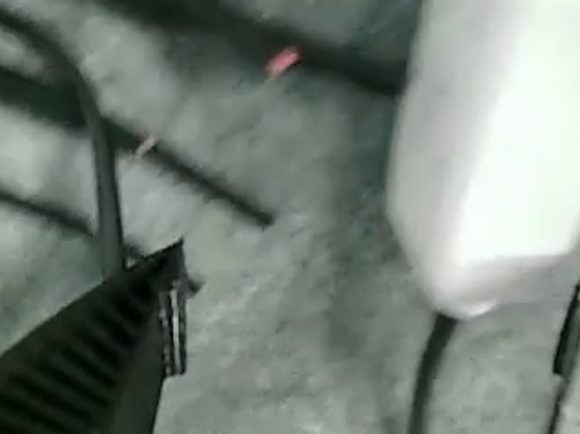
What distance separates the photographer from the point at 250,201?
0.481ft

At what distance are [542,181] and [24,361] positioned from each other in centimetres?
7.0

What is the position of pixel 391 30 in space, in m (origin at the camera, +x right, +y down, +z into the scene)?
(0.017, -0.031, 0.134)

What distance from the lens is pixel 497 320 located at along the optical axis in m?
0.15

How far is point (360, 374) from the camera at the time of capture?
15.9cm

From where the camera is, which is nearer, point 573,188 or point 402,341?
point 573,188

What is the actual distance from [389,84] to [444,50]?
0.035ft

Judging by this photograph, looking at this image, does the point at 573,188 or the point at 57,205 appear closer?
the point at 573,188

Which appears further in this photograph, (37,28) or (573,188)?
(37,28)

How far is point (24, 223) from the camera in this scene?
150mm

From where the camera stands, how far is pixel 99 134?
14.0 cm

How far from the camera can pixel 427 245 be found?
0.12m

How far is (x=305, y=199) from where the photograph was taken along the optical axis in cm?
14.6

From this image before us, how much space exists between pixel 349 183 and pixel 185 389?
52 millimetres

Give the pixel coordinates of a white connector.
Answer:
(524, 106)

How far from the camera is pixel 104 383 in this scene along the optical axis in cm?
10.4

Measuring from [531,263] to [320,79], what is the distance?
0.149 ft

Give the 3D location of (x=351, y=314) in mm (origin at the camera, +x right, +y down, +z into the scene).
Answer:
(11, 18, 154)
